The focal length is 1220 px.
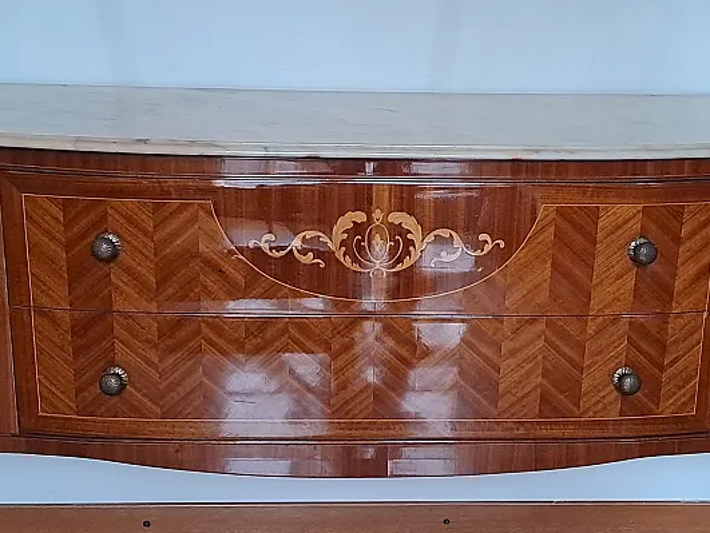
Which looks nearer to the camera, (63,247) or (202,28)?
(63,247)

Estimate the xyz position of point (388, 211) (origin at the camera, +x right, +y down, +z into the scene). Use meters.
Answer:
(0.05, -0.08, 1.83)

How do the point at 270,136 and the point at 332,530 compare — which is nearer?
the point at 270,136

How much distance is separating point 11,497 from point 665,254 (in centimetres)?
145

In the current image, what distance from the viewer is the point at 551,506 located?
2.55m

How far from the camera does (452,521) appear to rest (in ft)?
8.37

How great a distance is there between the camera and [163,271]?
1846 millimetres

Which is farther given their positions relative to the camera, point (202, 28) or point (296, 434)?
point (202, 28)

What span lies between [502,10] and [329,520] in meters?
1.09

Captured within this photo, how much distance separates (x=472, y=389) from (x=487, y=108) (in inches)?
21.9

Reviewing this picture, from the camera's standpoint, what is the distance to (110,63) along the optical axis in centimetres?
236

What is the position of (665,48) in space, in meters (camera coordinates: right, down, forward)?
(0.59, -0.41, 2.39)

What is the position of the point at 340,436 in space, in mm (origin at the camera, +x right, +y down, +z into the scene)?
(-23, 270, 1921)

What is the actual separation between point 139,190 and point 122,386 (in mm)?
310

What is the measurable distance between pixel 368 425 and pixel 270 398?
0.53 ft

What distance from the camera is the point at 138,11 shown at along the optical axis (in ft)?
7.69

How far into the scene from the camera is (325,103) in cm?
220

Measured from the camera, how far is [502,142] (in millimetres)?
1843

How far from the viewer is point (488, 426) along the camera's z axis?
1.93 metres

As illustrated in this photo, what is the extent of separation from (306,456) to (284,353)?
0.58 ft

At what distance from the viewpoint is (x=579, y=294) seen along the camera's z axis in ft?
6.15
